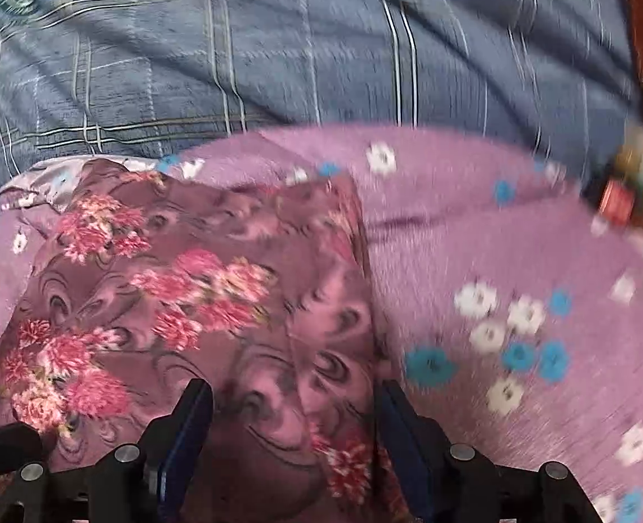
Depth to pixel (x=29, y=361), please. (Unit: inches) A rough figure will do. 4 in
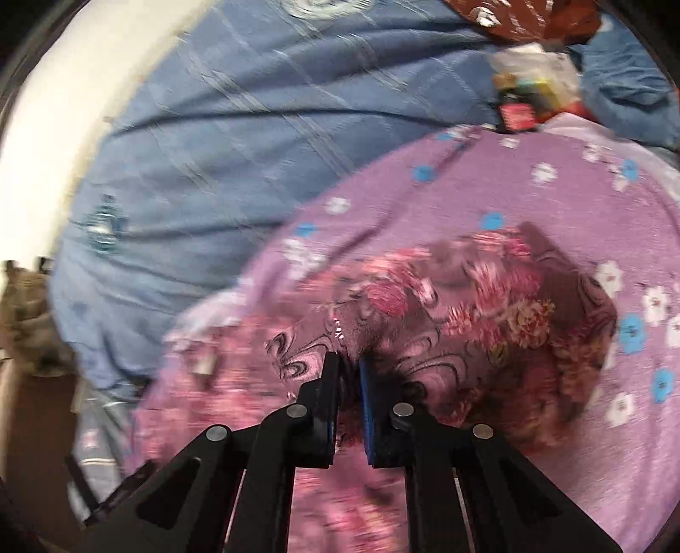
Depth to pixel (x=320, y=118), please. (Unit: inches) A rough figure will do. 10 in
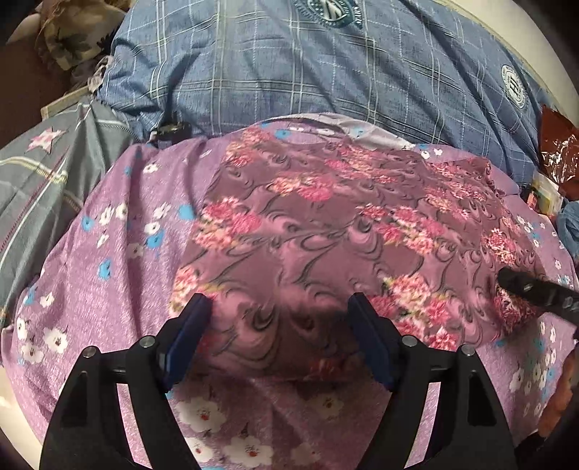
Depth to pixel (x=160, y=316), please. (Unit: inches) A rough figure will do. 5 in
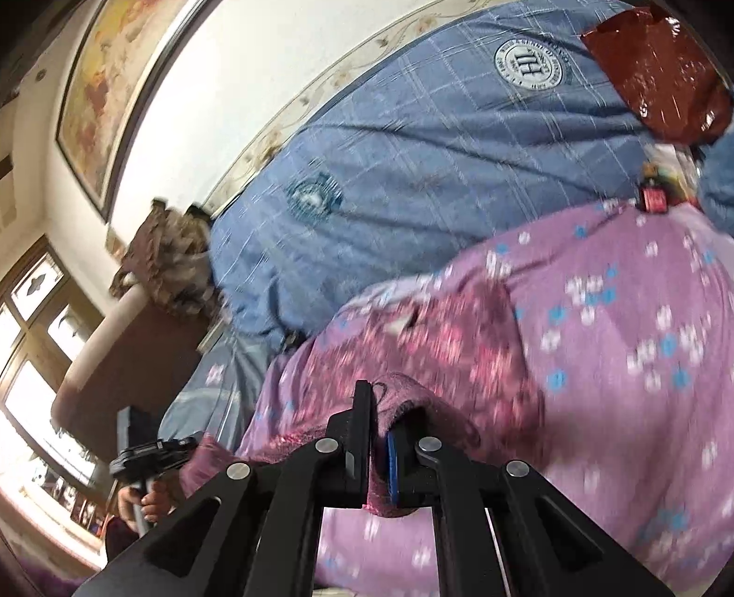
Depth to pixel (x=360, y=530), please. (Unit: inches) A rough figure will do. 10 in
